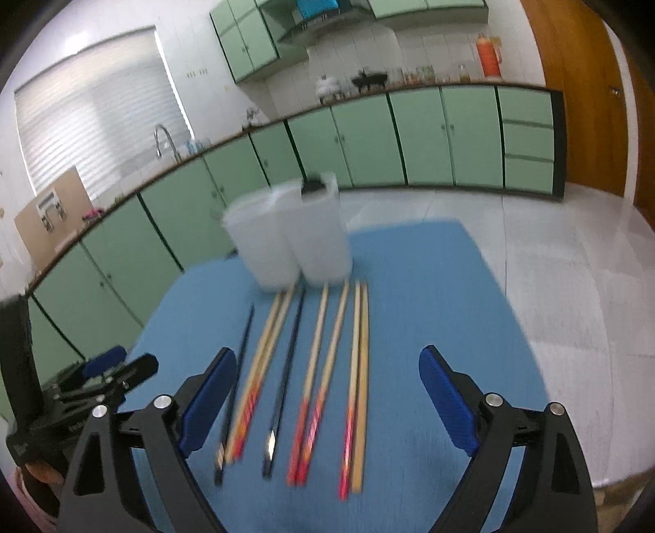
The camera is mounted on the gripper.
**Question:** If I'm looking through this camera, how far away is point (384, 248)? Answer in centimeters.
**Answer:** 36.0 cm

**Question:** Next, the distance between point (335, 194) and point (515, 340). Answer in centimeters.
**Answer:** 24.0 cm

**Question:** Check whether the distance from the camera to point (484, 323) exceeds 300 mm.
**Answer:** no

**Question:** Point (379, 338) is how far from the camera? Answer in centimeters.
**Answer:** 24.2 cm

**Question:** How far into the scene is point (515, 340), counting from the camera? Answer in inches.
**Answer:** 7.3 in

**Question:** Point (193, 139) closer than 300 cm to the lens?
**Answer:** yes

